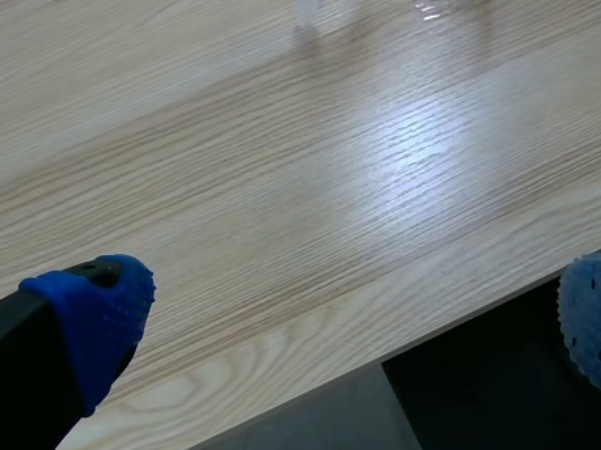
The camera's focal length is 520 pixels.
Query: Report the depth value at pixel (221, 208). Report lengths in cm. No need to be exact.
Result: That's 29 cm.
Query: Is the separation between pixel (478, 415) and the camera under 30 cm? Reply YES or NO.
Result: NO.
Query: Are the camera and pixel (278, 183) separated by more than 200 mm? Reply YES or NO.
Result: YES.
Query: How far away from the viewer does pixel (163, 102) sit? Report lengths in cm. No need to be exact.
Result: 33 cm from the camera.
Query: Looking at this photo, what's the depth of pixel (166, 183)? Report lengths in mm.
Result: 304 mm, roughly.
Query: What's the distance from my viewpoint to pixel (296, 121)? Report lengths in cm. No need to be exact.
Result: Around 31 cm.
